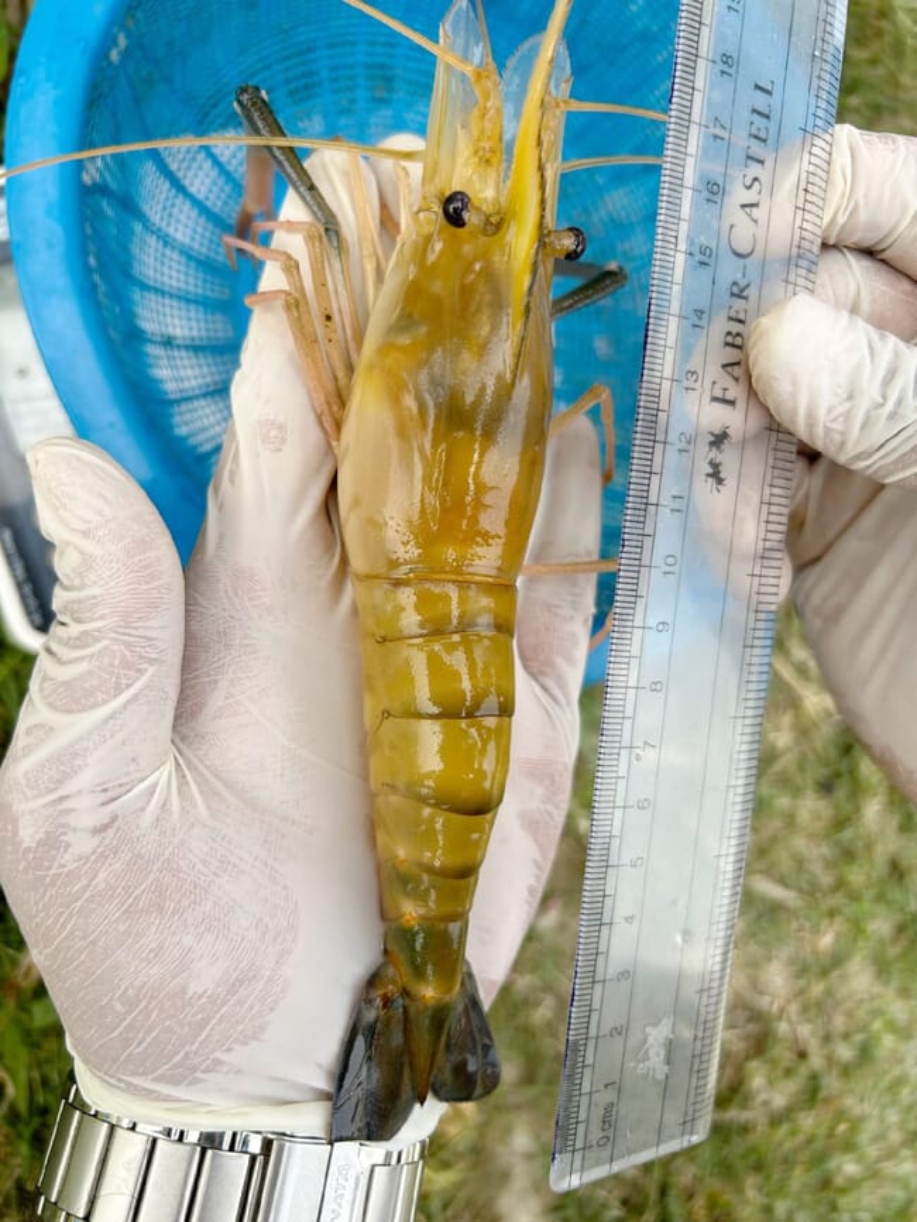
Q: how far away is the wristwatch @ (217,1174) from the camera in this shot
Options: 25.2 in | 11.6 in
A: 11.6 in
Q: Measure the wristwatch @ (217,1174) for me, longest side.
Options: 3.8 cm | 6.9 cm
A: 6.9 cm
